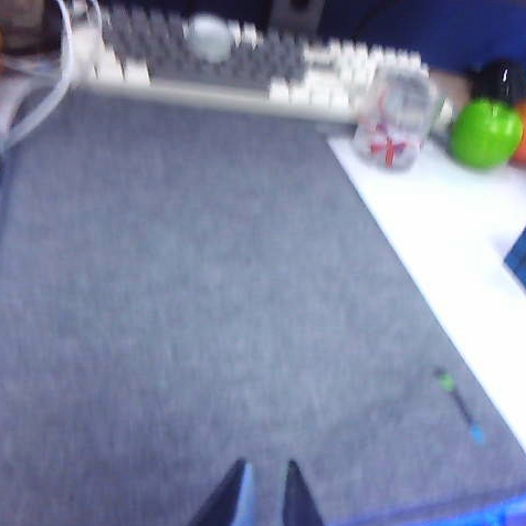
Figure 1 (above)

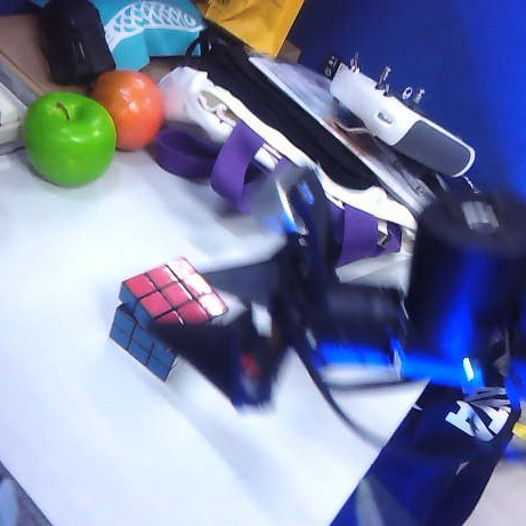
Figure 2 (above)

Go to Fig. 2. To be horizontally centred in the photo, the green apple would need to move right.
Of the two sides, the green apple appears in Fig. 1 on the right.
